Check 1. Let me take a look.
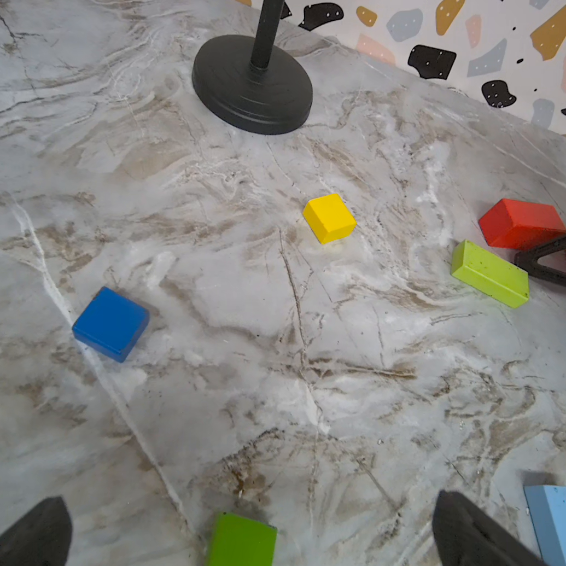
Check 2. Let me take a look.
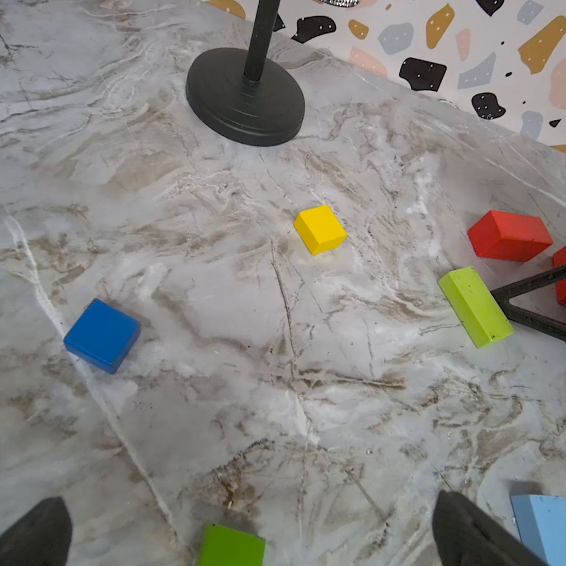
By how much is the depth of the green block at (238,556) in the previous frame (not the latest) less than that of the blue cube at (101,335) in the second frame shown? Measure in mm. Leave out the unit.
35
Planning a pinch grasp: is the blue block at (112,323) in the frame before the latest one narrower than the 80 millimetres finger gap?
yes
